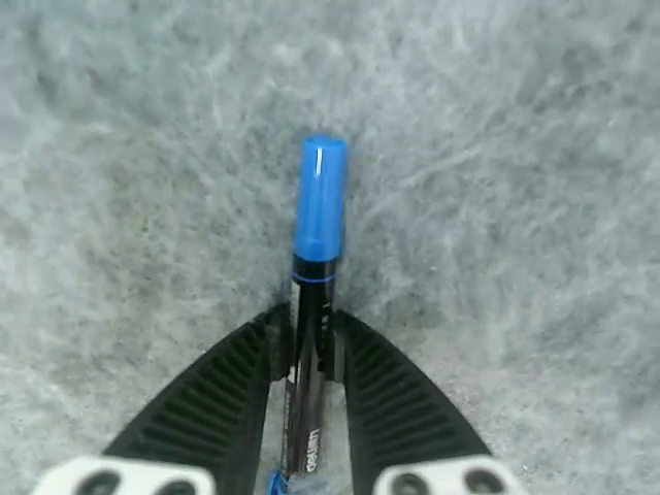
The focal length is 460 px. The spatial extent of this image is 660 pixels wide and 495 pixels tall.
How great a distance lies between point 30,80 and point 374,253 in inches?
3.17

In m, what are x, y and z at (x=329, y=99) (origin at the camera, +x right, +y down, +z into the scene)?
(-0.002, -0.030, 0.095)

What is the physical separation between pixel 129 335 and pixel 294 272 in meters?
0.048

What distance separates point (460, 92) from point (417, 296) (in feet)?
0.157

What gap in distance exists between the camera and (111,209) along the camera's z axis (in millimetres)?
106

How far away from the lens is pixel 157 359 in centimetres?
12.4

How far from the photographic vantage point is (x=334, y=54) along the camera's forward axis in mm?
91

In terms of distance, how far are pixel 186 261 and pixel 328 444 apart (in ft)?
0.215

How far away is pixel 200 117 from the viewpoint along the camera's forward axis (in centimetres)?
9.7

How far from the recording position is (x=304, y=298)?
108 mm

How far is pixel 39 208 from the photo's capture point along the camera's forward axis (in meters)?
0.106

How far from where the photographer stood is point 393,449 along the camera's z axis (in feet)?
0.280

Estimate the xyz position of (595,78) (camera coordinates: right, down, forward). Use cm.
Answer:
(5.1, -3.4, 9.3)

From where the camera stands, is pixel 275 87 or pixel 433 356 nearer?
pixel 275 87

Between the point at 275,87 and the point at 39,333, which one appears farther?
the point at 39,333

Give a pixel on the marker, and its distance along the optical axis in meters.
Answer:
[321,197], 0.098 meters

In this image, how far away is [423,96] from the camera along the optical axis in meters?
0.094

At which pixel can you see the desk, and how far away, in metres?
(536,155), 0.099 metres
